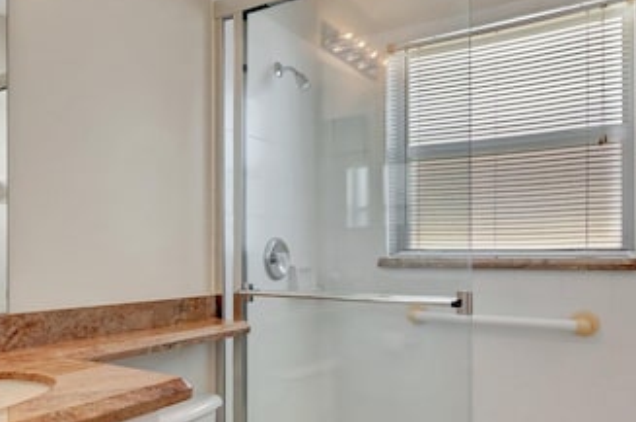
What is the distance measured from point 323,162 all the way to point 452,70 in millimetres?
519

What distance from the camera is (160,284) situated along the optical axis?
169 centimetres

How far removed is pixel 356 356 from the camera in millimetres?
1931

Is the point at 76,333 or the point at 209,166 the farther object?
the point at 209,166

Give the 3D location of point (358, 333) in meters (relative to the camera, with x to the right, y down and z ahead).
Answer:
(0.13, 0.42, 1.92)

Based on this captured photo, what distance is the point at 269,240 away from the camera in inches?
77.1

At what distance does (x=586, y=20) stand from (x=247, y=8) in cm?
115

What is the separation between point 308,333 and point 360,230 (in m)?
0.42

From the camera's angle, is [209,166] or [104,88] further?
[209,166]

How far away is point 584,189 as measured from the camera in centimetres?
203

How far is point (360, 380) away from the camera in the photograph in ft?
6.31

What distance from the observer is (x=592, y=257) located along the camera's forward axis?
1.97 meters

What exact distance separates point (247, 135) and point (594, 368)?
1.40 meters

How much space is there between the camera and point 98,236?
149 cm

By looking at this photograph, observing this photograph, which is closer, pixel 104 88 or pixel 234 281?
pixel 104 88

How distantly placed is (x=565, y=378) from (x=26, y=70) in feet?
6.20

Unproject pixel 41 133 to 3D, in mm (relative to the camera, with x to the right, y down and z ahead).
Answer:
(-680, -187, 1374)

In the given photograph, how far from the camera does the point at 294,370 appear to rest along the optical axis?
1977 mm

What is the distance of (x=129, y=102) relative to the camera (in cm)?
163

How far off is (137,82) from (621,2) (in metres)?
1.59

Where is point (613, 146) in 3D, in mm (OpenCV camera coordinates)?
(975, -203, 1994)
